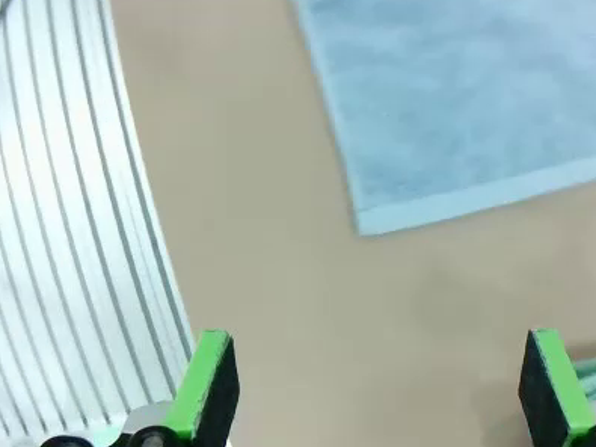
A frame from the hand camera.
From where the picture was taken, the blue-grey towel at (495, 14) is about 0.368 m away.
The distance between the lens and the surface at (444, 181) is 0.381 m.
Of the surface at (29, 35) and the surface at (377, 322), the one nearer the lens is the surface at (377, 322).
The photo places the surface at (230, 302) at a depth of 0.397 m.
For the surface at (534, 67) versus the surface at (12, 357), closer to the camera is the surface at (534, 67).
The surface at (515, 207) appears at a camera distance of 0.382 m.
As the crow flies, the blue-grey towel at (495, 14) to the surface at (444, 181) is 0.133 m.
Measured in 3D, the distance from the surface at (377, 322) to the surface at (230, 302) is 0.109 m.
